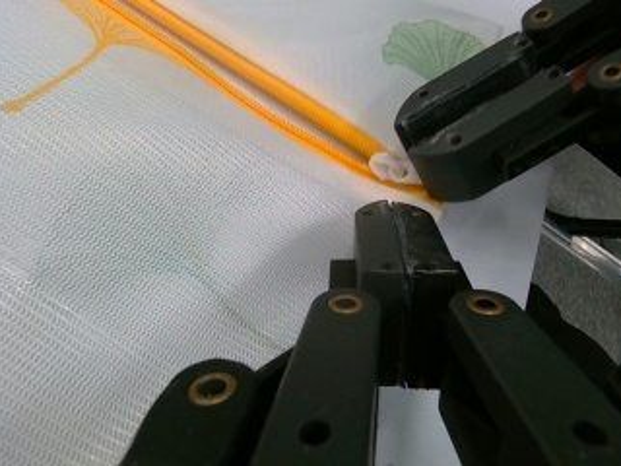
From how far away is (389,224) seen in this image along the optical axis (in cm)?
8.1

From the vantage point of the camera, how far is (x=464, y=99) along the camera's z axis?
0.106m

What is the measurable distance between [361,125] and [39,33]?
8.5cm

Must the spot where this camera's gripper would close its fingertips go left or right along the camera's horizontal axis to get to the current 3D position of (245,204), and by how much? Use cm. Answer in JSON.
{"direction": "left", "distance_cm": 3.5}

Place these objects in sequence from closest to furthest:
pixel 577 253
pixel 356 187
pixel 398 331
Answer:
pixel 398 331
pixel 356 187
pixel 577 253

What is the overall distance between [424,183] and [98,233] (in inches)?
3.08

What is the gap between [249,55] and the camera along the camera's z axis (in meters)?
0.126

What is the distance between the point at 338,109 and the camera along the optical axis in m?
0.127

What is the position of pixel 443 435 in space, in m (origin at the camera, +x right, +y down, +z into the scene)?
(0.030, 0.046, 0.092)

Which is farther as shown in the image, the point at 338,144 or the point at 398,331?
the point at 338,144

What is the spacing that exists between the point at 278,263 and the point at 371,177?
3.9 cm

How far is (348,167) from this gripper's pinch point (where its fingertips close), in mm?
24

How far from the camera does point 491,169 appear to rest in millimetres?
101

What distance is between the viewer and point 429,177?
10.6 centimetres

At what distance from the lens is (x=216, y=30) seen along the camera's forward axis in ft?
0.414

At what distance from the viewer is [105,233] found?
0.301 ft

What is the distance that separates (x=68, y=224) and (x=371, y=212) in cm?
6.2

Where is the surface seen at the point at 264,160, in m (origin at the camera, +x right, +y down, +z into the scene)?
(-0.012, -0.019, 0.111)

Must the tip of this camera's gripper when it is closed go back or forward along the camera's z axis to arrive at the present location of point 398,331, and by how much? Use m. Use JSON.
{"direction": "back", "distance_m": 0.044}

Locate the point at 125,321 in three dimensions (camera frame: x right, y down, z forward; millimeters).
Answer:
(-36, 17, 86)

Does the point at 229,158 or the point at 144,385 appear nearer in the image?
the point at 144,385

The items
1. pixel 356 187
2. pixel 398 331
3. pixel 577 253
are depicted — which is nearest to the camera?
pixel 398 331

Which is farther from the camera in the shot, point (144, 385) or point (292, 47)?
point (292, 47)

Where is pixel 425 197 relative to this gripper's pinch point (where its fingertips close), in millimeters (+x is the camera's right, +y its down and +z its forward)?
(15, -13, 12)

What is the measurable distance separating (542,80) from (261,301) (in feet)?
0.269

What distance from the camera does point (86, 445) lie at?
76 millimetres

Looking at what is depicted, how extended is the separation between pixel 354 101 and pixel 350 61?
1.7 centimetres
